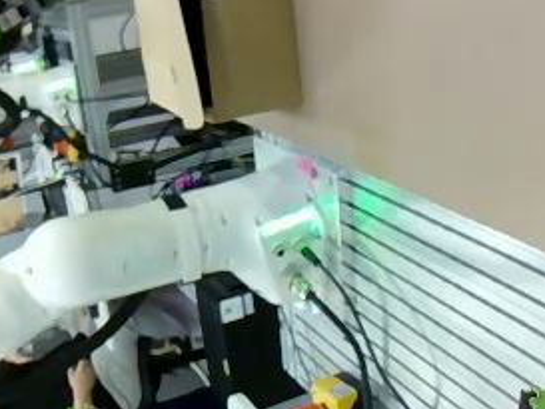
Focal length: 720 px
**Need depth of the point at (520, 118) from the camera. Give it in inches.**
15.9 in

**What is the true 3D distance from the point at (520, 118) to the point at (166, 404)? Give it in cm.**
293.4 cm

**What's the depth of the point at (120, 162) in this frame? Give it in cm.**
251.6 cm

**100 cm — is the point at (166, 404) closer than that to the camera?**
no

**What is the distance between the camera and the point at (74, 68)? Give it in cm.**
229.4 cm

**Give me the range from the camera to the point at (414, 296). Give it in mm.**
815 mm

